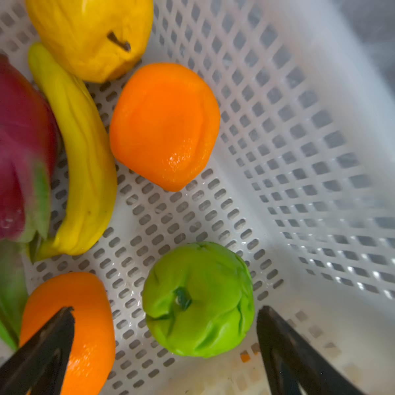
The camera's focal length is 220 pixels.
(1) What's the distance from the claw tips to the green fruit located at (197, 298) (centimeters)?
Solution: 4.2 cm
